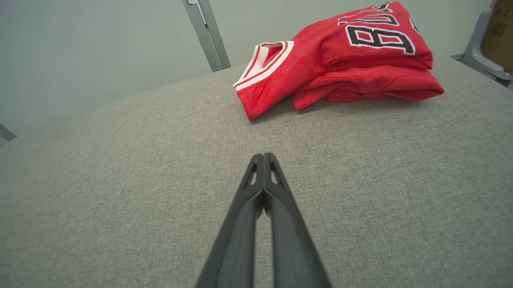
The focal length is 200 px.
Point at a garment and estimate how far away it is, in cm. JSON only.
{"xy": [340, 56], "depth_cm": 20.5}
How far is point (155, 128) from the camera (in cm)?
29.3
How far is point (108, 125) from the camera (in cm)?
34.2
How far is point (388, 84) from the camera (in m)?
0.195
